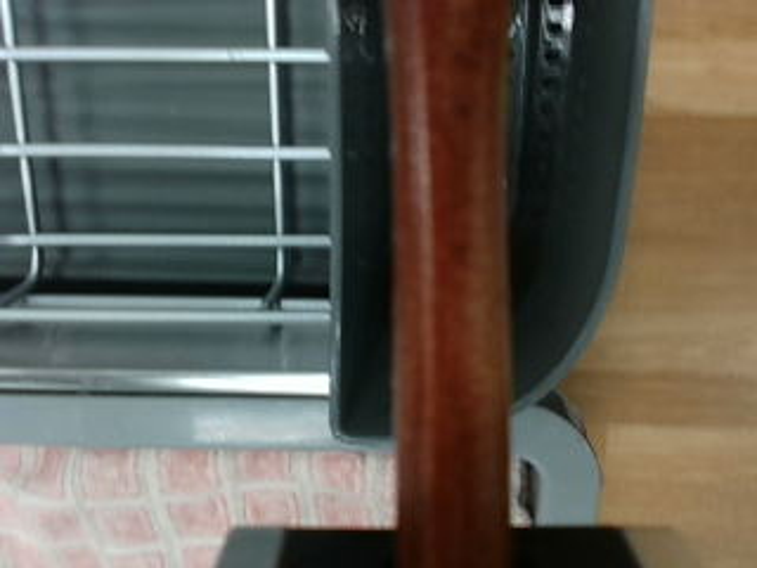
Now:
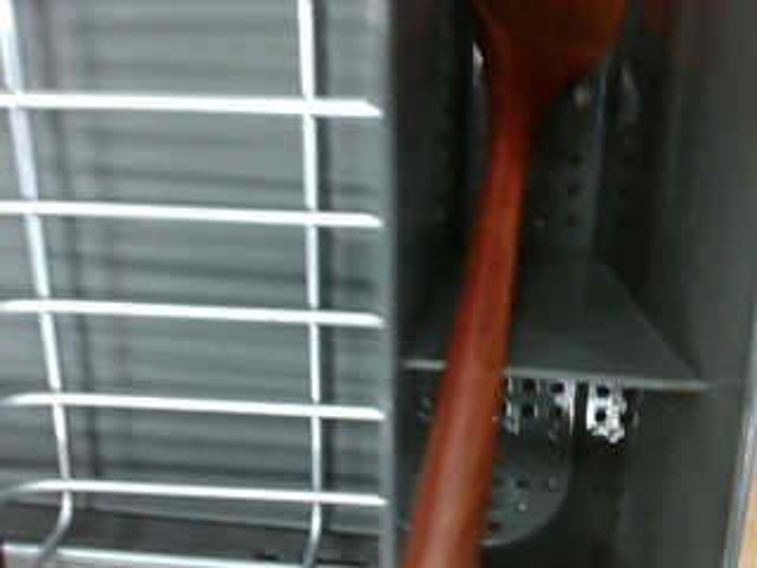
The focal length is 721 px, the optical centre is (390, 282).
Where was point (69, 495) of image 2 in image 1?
[37, 250]
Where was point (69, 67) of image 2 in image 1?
out of view
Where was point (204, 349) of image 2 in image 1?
[165, 109]
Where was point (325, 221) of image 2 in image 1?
out of view
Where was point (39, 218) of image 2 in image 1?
out of view
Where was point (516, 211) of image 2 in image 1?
out of view
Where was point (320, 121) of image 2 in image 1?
out of view
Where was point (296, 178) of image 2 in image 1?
out of view
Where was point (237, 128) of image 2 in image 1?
out of view
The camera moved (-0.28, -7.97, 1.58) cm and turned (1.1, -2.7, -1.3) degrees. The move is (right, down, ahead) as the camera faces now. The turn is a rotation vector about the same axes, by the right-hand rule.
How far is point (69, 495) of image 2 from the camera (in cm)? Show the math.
Match in image 1: (37, 250)
Lens distortion: small
Without the rotation = (37, 250) rotated by (-1.1, 2.7, 1.3) degrees = (79, 257)
Parallax in y = 257 - 495 = -238 px
Pixels from centre = 257 - 282 = -25 px
Depth = (focal length * move down - pixels from centre * move ahead) / parallax = (721 * (-7.97) - (-25) * 1.58) / (-238) = (-5746.37 - (-39.5)) / (-238) = -5706.87 / (-238) = 24.0 cm
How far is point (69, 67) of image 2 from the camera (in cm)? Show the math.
Match in image 1: out of view, so can't triangulate
Depth ≈ 21.9 cm
